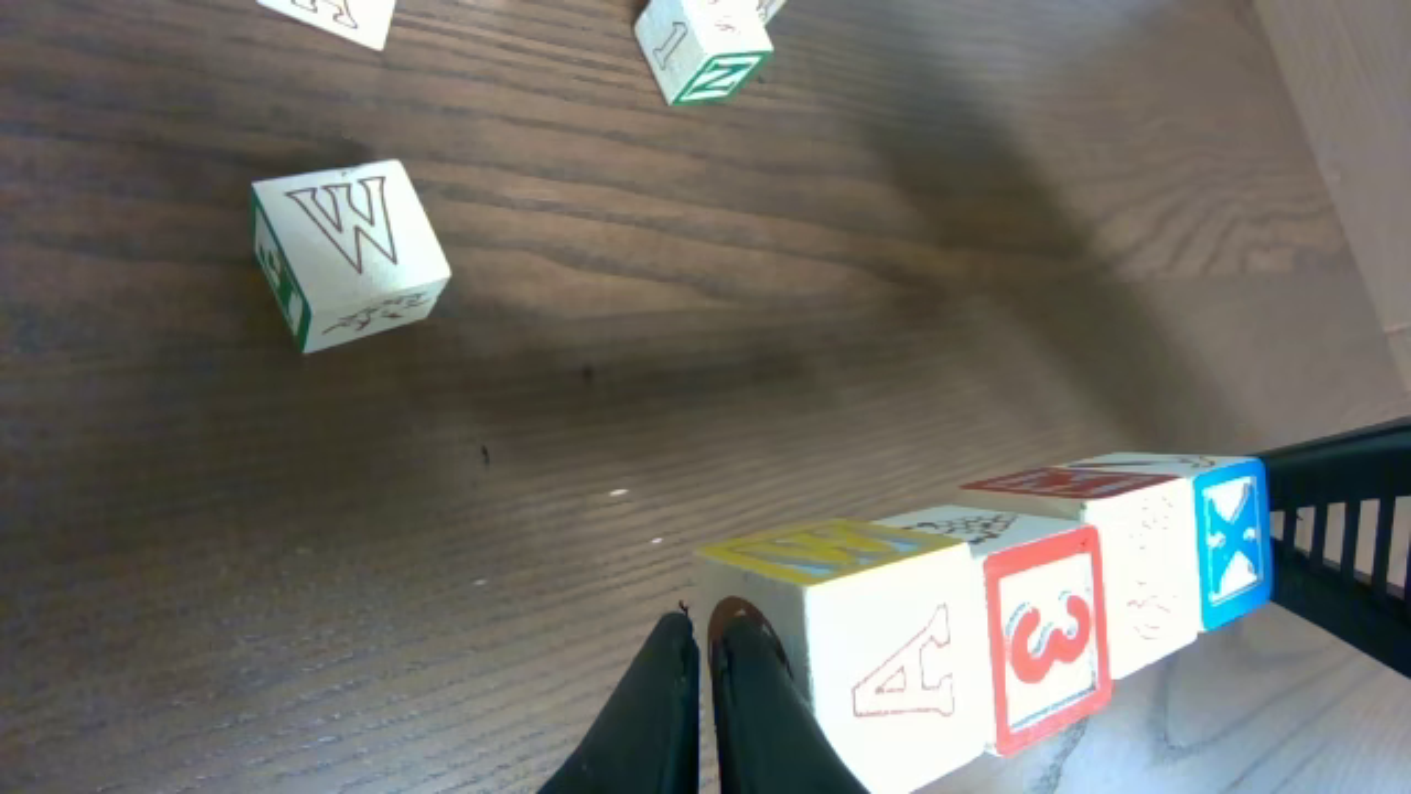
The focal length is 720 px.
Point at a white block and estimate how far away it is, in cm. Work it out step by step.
Position in the image: (349, 256)
Edges: (265, 273), (428, 223)
Apparent size = sqrt((428 - 265)**2 + (273 - 223)**2) = 170 px
Actual size ~ 3.6 cm
Depth = focal length * actual size / apparent size = 720 * 3.6 / 170 = 15.2 cm
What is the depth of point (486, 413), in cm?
18.6
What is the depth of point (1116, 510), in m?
0.118
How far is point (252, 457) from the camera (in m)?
0.156
